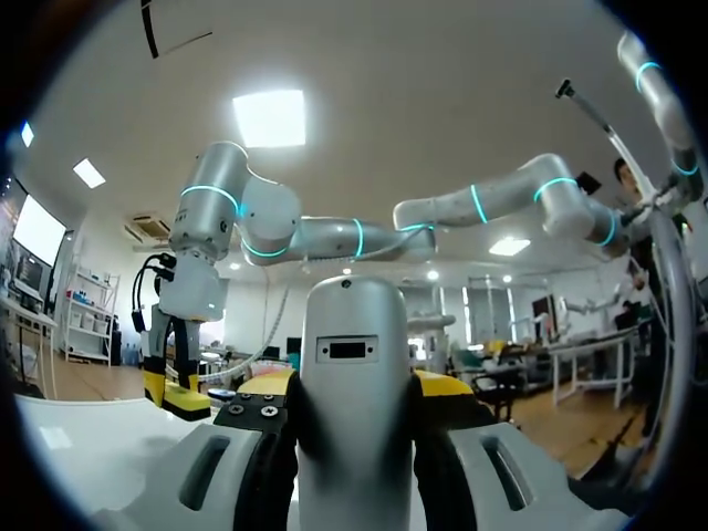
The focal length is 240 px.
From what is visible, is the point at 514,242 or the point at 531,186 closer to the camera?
the point at 531,186

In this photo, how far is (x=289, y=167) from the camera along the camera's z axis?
2.167m

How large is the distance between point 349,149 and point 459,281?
378.0 cm

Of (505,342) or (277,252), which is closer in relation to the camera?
(277,252)

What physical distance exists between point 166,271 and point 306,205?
8.965ft

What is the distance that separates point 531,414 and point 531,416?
8.1cm

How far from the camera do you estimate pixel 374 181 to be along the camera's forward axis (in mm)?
2415

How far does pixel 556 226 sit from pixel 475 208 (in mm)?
198

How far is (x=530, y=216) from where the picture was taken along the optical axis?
2674 mm

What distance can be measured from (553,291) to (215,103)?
662.3cm

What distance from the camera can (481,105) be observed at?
136.8cm

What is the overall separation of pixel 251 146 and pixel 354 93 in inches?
40.56

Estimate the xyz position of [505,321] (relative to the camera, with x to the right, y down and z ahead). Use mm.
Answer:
(3028, 993, 4143)

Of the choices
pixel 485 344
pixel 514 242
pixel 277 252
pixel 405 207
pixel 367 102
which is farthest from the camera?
pixel 485 344

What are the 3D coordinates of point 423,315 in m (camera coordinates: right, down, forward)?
(0.523, 0.347, 1.864)

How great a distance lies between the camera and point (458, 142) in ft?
5.917

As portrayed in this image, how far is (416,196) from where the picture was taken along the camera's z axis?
8.594ft

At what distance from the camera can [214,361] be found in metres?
1.840

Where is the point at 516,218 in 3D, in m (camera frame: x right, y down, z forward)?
(2.266, -0.801, 2.785)

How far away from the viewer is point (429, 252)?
56.8 cm

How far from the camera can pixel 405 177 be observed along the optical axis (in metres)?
2.340

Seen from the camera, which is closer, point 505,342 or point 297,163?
point 297,163

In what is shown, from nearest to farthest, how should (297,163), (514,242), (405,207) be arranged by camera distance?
(405,207), (297,163), (514,242)
